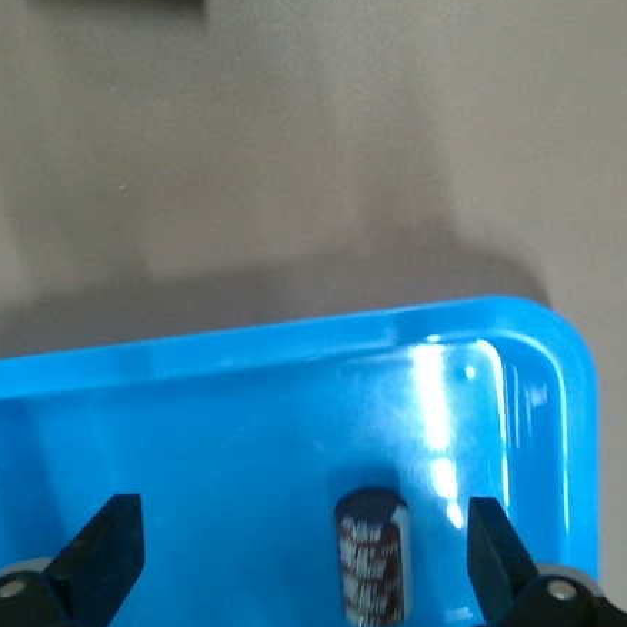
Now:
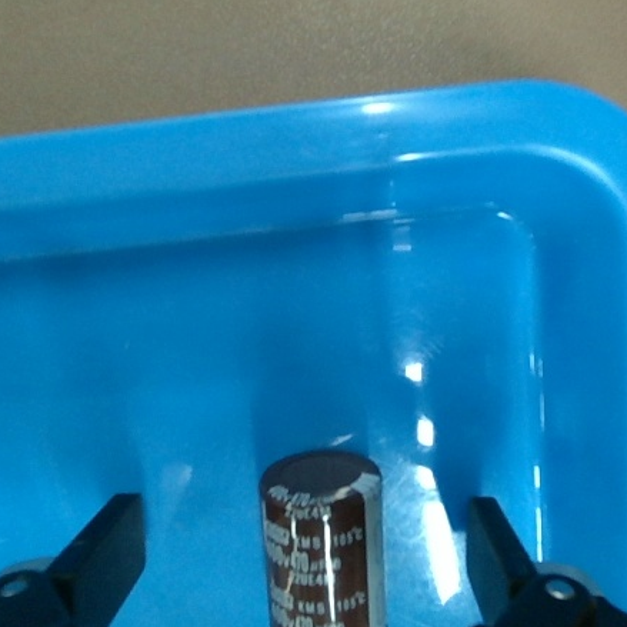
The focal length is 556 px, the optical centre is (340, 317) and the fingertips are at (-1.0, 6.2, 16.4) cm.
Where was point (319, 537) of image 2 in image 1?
[373, 549]
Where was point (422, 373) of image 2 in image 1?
[432, 438]
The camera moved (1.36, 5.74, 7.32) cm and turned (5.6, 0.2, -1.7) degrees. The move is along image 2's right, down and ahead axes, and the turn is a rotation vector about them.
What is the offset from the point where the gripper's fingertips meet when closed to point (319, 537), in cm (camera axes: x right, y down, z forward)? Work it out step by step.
Same point in image 1: (373, 549)
Lens distortion: small
Corrected for the turn = (373, 549) rotated by (-5.6, -0.2, 1.7) degrees = (365, 617)
Disparity in y = 617 - 537 = 80 px
Pixels from centre = 617 - 317 = 300 px
Depth = (focal length × move down - pixels from centre × move ahead) / disparity = (556 × 5.74 - 300 × 7.32) / 80 = (3191.44 - 2196) / 80 = 995.44 / 80 = 12.4 cm
Right of the camera = (x - centre x) × depth / focal length = (319 - 340) × 12.4 / 556 = -0.5 cm
Down from the camera = (y - centre y) × depth / focal length = (537 - 317) × 12.4 / 556 = 4.9 cm
From the fingertips = (right, down, depth) - fingertips = (-0.5, 4.9, 12.4) - (-1.0, 6.2, 16.4) = (0.5, -1.3, -4.0) cm
If I closed now, would that point be between the fingertips? maybe
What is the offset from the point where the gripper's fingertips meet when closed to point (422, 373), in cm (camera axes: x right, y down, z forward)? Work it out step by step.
Same point in image 1: (432, 438)
Lens distortion: small
Corrected for the turn = (432, 438) rotated by (-5.6, -0.2, 1.7) degrees = (428, 499)
Disparity in y = 499 - 373 = 126 px
Pixels from centre = 499 - 317 = 182 px
Depth = (focal length × move down - pixels from centre × move ahead) / disparity = (556 × 5.74 - 182 × 7.32) / 126 = (3191.44 - 1332.24) / 126 = 1859.2 / 126 = 14.8 cm
Right of the camera = (x - centre x) × depth / focal length = (422 - 340) × 14.8 / 556 = 2.2 cm
Down from the camera = (y - centre y) × depth / focal length = (373 - 317) × 14.8 / 556 = 1.5 cm
From the fingertips = (right, down, depth) - fingertips = (2.2, 1.5, 14.8) - (-1.0, 6.2, 16.4) = (3.2, -4.7, -1.6) cm
If I closed now, would that point be between the fingertips? no
